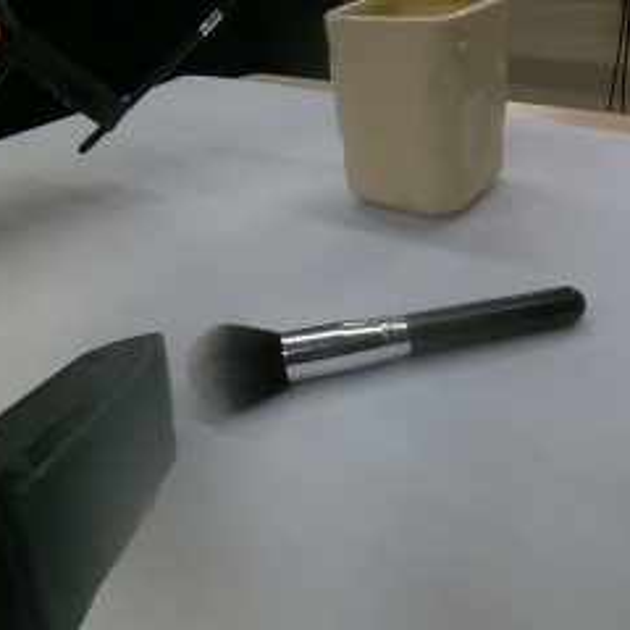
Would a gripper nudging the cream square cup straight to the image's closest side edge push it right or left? right
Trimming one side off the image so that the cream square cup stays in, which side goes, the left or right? left
